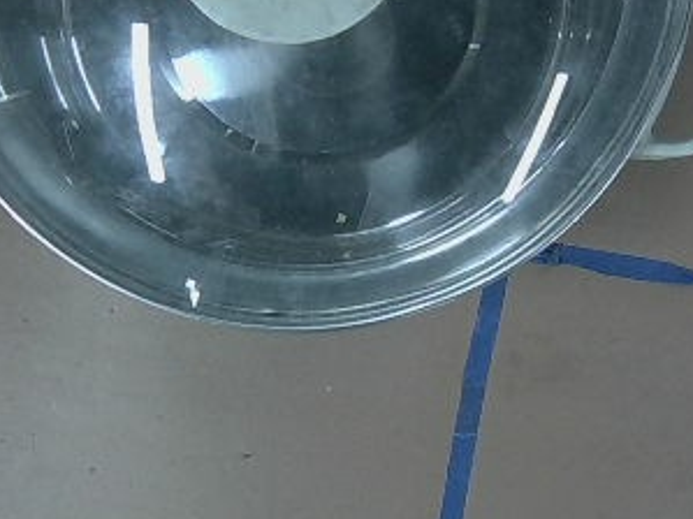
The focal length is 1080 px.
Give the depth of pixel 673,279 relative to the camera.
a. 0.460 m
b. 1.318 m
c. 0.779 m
a.
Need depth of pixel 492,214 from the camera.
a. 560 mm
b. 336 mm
b.
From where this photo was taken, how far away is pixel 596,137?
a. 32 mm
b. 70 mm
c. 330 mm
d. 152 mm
c.
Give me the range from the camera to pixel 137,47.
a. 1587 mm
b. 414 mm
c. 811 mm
b.
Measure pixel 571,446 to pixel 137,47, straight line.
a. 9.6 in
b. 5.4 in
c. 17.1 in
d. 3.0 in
a.
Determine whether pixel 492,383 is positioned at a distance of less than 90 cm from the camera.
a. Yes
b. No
a.
